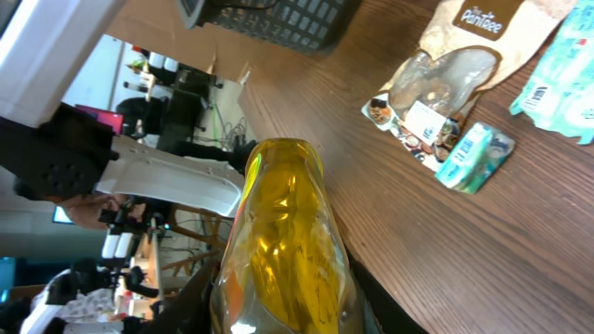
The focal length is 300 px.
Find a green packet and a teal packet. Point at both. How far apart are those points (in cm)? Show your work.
Green packet: pixel (485, 147), depth ~ 30.4 cm
Teal packet: pixel (555, 98), depth ~ 28.3 cm
Difference across the image ~ 7.0 cm
Depth difference = 30.4 - 28.3 = 2.1 cm
Distance = sqrt(difference across the image**2 + depth difference**2) = sqrt(7.0**2 + 2.1**2) = 7.3 cm
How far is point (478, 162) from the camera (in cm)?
31.4
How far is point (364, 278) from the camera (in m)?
0.079
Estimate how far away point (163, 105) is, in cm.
449.8
